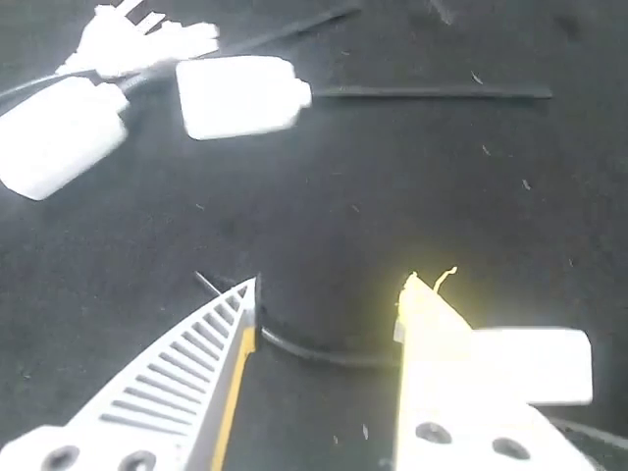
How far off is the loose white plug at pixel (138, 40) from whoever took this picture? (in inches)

about 8.1 inches

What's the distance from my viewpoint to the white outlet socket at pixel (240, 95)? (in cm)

about 20.3 centimetres

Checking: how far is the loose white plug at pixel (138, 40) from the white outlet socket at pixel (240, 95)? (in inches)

about 2.1 inches

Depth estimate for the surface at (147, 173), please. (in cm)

about 20.9 centimetres

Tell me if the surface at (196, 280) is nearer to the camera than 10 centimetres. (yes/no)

no

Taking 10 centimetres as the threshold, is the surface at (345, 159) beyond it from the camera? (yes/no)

yes

